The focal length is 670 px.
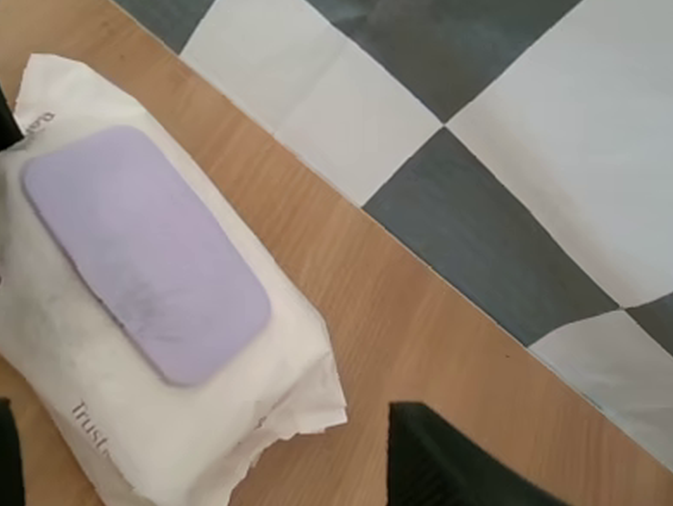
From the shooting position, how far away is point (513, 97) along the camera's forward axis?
370 millimetres

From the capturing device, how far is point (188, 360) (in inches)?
10.28

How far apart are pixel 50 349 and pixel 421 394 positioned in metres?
0.24

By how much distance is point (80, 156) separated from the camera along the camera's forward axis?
0.27 m

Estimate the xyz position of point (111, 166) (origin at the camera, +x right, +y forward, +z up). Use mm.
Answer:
(-97, 279, 37)

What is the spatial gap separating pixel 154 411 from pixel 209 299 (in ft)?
0.17

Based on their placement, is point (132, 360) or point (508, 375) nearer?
point (132, 360)

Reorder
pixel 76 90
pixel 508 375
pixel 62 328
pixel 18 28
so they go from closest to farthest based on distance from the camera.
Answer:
1. pixel 62 328
2. pixel 76 90
3. pixel 18 28
4. pixel 508 375

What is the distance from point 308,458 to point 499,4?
0.827 ft

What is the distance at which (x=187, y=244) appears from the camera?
0.928 ft

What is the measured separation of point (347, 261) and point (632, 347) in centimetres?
18.9

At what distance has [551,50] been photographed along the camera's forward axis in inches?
13.48

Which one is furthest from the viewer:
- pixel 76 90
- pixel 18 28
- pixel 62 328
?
pixel 18 28

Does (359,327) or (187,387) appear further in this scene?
(359,327)

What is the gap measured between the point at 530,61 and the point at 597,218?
0.10 m

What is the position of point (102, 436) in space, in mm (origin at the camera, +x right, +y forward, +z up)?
(-88, 245, -69)

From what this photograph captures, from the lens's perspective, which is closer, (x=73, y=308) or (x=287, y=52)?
(x=73, y=308)

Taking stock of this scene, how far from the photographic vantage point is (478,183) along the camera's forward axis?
0.42m

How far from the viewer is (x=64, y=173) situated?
0.869 ft

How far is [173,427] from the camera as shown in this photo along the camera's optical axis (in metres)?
0.25

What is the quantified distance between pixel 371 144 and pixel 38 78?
207mm

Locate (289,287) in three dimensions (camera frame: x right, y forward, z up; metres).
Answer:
(-0.023, 0.318, -0.016)

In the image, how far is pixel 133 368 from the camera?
252mm
